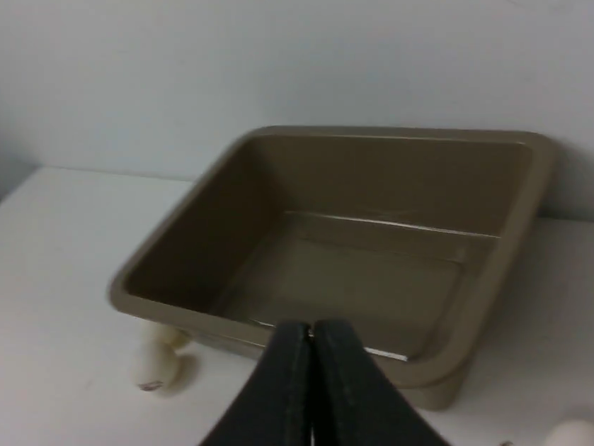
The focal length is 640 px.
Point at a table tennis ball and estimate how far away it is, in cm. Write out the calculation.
Location: (154, 359)
Edges: (129, 366), (178, 366)
Size in the image = 178 − 129 = 49 px
Actual size ≈ 4.1 cm
Depth = focal length × actual size ÷ size in the image = 640 × 4.1 ÷ 49 = 53.6 cm
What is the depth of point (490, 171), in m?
0.51
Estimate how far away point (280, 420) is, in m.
0.08
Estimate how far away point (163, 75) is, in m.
0.67
